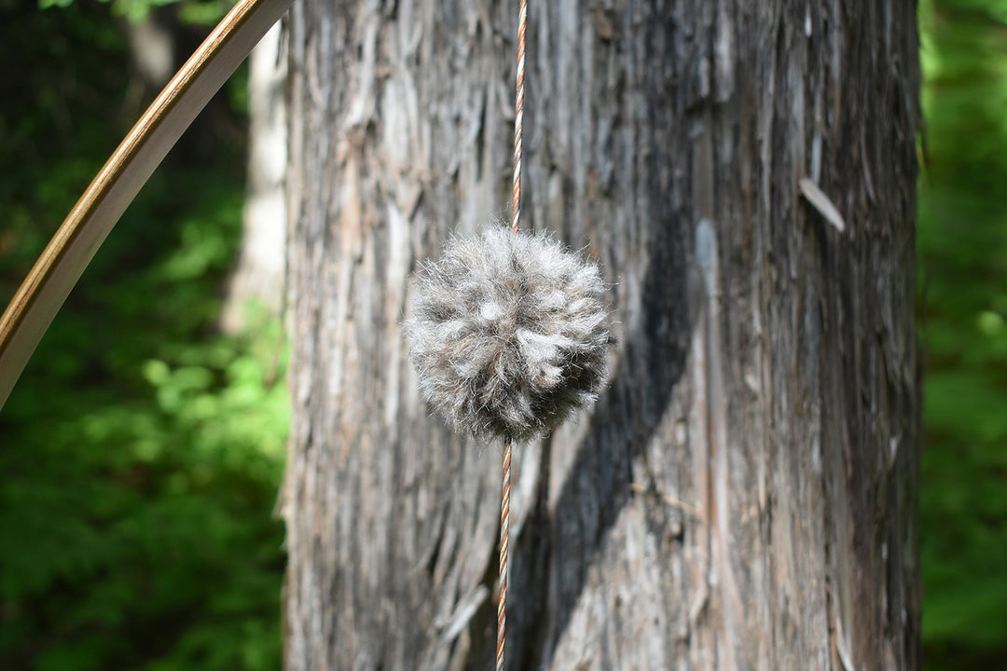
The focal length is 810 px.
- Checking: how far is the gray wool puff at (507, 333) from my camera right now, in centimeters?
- 19 cm.
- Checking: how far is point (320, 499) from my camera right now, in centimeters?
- 24 cm.
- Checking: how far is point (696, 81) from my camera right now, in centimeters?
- 22 cm.
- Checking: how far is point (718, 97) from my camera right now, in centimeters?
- 22 cm.
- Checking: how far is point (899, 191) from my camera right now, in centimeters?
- 24 cm.
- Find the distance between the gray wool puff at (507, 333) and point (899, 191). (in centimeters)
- 13 cm.
